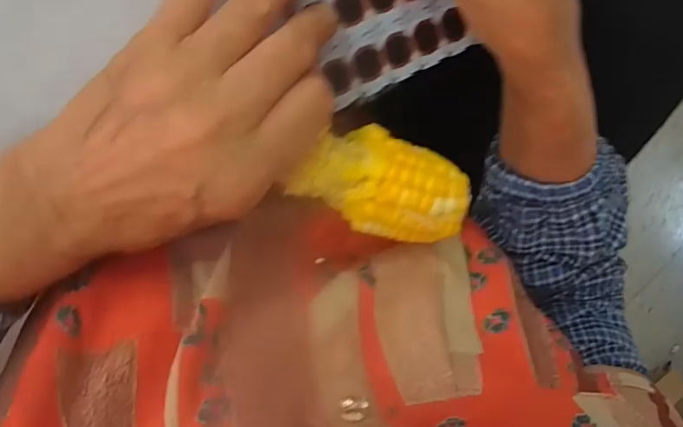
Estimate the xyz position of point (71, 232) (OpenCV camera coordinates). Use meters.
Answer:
(-0.102, 0.011, 0.187)

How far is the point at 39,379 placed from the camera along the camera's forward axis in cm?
18.5

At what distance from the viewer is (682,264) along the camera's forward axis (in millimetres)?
2072

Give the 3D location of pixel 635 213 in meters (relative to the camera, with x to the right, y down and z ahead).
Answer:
(1.057, 0.056, 1.723)

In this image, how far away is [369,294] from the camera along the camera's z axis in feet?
0.828

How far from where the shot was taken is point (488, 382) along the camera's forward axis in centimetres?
22.6

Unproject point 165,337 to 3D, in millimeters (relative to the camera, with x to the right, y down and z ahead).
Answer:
(-73, 56, 220)

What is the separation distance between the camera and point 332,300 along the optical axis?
0.800ft

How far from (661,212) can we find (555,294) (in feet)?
6.014

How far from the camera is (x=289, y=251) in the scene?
0.271 metres

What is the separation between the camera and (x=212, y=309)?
221 mm

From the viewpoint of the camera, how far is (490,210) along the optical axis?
332 mm

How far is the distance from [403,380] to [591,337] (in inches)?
6.05

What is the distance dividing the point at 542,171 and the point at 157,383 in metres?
0.217

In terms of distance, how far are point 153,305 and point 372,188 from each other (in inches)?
4.31

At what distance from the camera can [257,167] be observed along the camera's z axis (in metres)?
0.188
